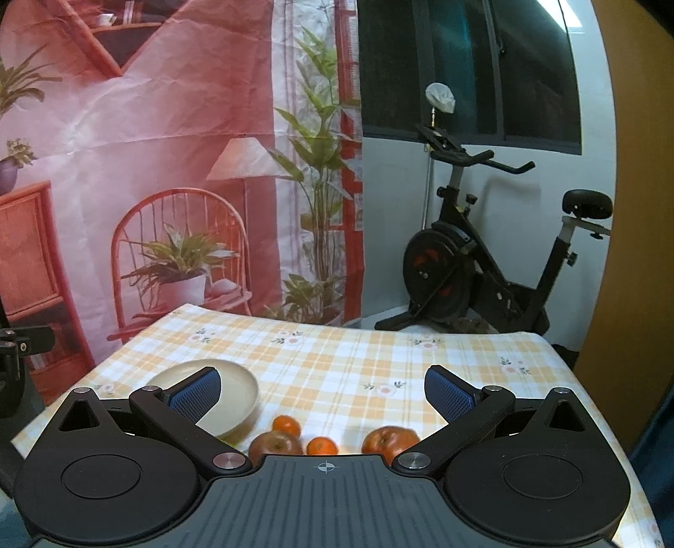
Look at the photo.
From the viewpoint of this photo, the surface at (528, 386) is 43.8 cm away.
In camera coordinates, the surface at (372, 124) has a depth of 158.7 cm.
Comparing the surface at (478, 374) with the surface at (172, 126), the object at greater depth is the surface at (172, 126).
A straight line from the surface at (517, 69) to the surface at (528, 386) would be 163.5 cm long.
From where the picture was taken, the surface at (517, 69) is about 108.9 cm away.
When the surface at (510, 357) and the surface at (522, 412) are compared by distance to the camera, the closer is the surface at (522, 412).
